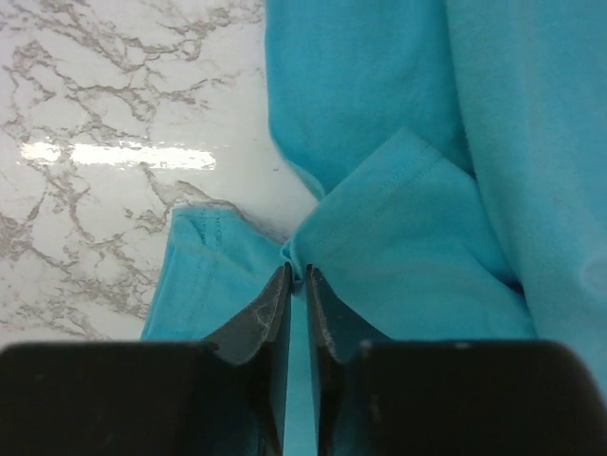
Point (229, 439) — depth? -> About 5.5 centimetres.
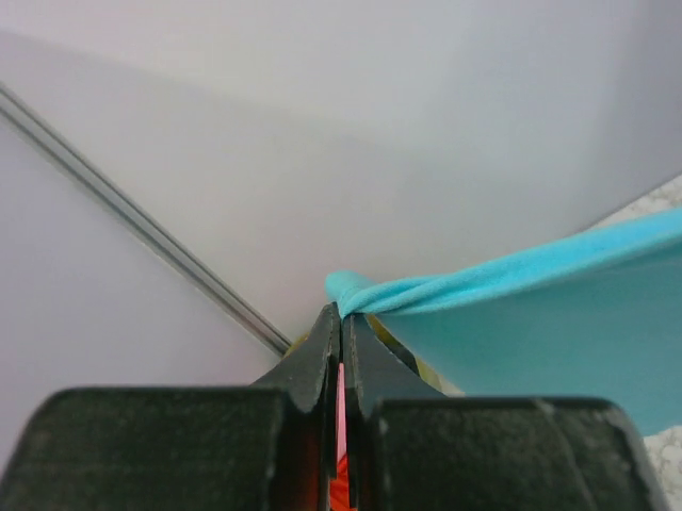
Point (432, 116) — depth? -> About 66.6 centimetres.
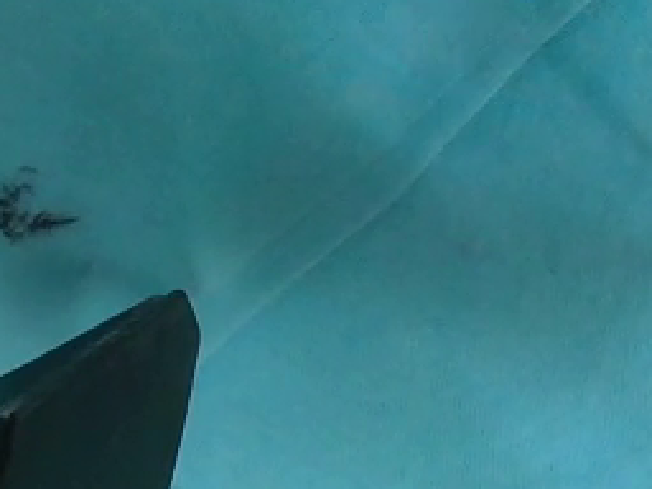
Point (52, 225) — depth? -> About 16.0 centimetres.
